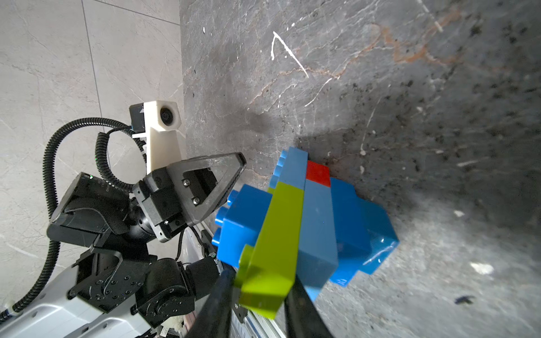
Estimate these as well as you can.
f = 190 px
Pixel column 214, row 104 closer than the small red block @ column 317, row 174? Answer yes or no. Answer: no
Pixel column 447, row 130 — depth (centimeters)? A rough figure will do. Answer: Roughly 10 centimeters.
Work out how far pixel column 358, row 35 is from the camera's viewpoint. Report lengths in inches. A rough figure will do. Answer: Maybe 5 inches.
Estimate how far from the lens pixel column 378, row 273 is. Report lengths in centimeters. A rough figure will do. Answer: The depth is 14 centimeters.
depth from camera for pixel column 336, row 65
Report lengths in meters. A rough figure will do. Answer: It's 0.15 meters away.
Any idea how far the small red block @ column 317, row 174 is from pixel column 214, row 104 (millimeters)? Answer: My estimate is 257 millimeters.
